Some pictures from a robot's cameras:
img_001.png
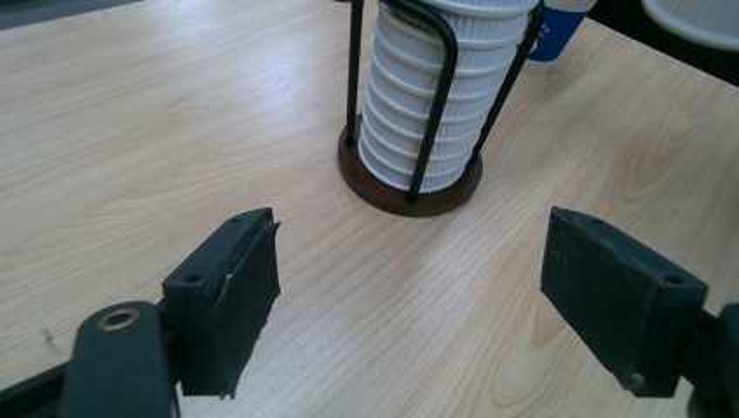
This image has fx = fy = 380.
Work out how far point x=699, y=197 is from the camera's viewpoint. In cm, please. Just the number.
30.2

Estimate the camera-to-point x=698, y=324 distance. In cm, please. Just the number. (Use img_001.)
6.0

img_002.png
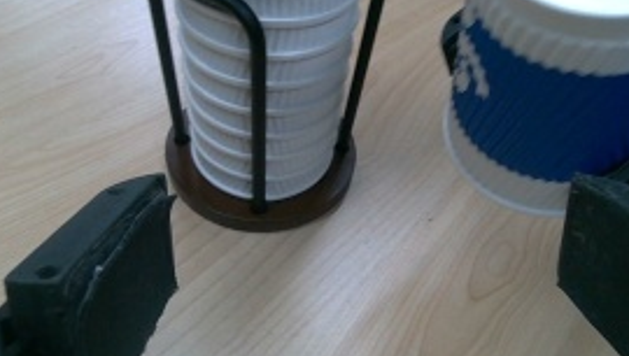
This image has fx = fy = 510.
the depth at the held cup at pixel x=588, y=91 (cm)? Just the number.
12.4

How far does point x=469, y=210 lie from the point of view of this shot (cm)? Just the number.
28.6

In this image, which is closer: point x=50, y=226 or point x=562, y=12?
point x=562, y=12

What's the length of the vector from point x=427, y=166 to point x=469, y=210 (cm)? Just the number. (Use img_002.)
3.7

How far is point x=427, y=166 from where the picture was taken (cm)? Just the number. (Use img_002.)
30.5

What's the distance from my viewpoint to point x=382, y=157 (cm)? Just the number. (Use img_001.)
24.0

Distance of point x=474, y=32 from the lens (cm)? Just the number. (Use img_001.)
16.7

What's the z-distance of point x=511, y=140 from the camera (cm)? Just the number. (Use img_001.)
31.7

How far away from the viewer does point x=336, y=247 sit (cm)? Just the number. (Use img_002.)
25.9

